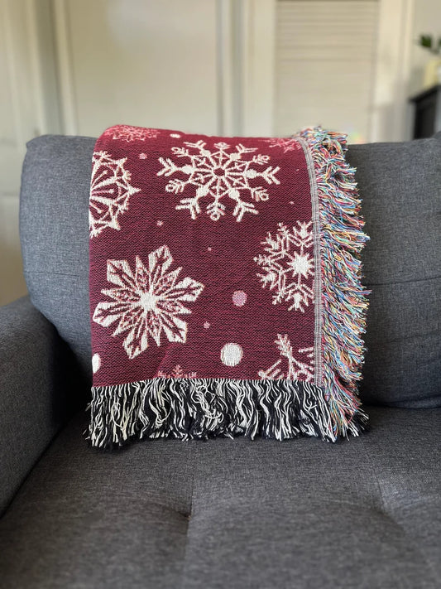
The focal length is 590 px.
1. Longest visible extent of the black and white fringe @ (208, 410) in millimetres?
405
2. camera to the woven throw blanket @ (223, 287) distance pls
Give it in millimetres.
1016
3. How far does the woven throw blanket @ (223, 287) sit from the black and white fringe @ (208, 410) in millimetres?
213
